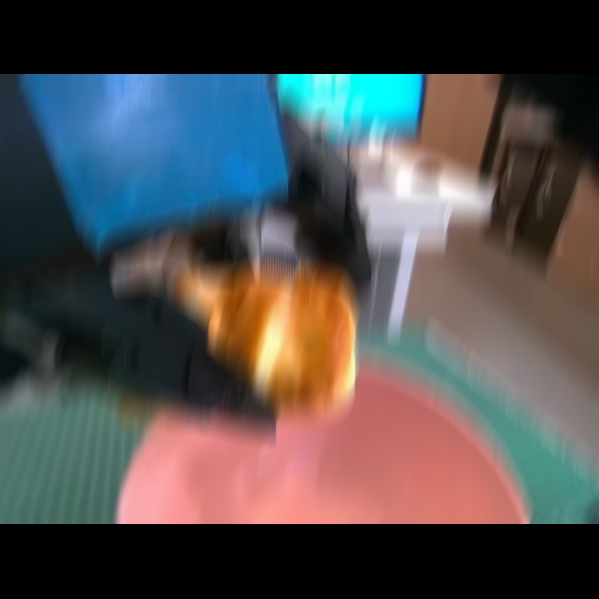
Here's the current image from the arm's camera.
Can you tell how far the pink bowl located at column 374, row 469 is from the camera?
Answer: 0.26 m
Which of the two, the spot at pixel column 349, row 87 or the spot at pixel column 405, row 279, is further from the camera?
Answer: The spot at pixel column 405, row 279
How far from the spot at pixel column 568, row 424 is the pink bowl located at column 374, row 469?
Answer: 1.51 m
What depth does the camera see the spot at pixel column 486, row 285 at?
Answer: 2.36 m
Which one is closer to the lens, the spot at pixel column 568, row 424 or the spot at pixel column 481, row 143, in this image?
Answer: The spot at pixel column 568, row 424
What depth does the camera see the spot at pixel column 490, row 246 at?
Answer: 3.00 m
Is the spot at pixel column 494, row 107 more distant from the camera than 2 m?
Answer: Yes
